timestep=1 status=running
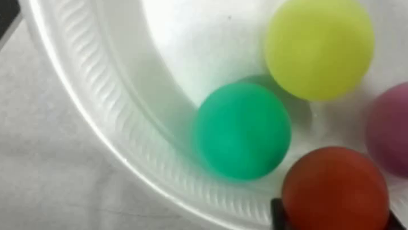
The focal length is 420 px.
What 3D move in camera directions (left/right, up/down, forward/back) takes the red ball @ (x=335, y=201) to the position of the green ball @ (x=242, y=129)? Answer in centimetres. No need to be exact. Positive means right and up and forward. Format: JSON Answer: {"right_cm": -3, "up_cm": 3, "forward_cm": 2}
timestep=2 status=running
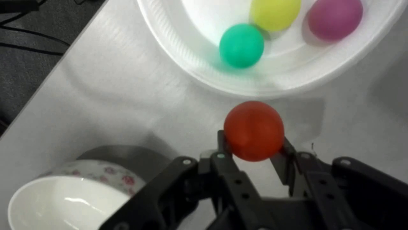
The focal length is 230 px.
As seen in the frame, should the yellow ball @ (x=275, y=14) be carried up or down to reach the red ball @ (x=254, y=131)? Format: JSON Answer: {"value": "down"}
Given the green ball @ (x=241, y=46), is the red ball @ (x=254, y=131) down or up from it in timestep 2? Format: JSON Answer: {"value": "down"}
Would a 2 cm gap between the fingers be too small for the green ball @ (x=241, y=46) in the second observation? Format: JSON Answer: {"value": true}
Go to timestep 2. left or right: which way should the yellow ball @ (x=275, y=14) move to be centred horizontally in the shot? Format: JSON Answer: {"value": "left"}
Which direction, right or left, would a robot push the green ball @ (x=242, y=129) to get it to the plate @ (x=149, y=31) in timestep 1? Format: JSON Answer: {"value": "left"}
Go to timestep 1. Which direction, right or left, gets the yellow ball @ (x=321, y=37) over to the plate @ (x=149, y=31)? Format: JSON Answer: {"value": "left"}
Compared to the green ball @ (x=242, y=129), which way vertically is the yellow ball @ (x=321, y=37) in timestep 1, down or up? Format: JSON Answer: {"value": "up"}
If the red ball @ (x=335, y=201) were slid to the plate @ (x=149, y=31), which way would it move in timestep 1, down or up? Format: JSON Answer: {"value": "up"}
